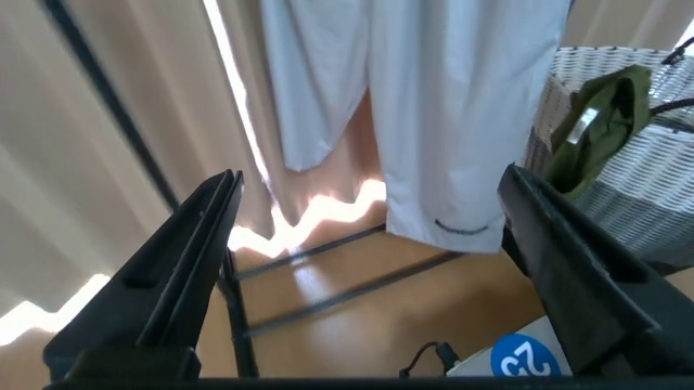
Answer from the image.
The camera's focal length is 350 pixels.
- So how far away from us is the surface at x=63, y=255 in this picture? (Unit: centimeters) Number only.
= 82.7
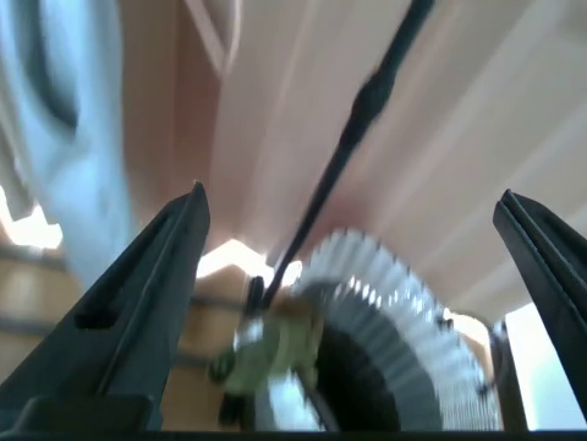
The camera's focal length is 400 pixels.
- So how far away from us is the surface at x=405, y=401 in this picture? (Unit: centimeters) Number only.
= 84.9
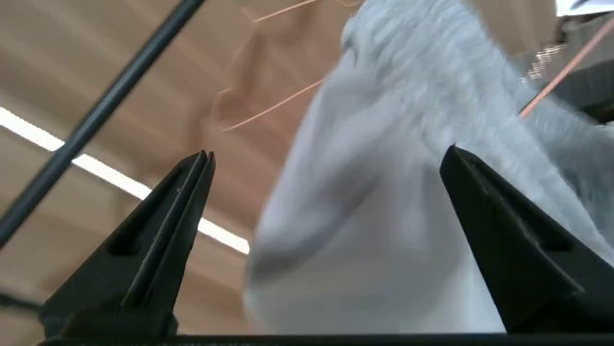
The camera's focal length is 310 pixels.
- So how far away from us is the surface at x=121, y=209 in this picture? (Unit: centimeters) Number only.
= 56.6
